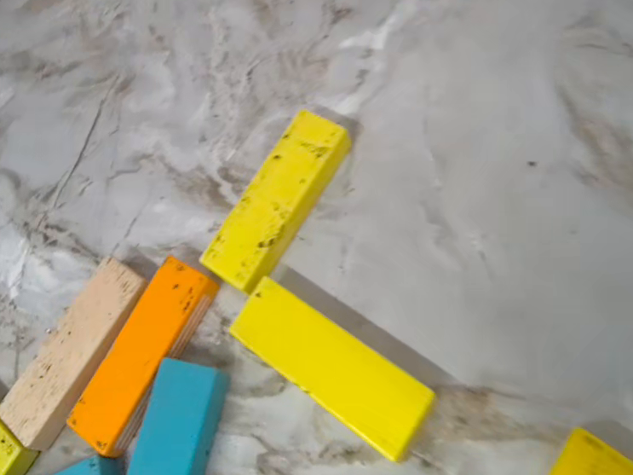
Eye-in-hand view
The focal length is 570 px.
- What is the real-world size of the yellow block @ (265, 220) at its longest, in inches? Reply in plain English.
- Approximately 3.5 in.
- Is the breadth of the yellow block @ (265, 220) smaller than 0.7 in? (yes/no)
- No.
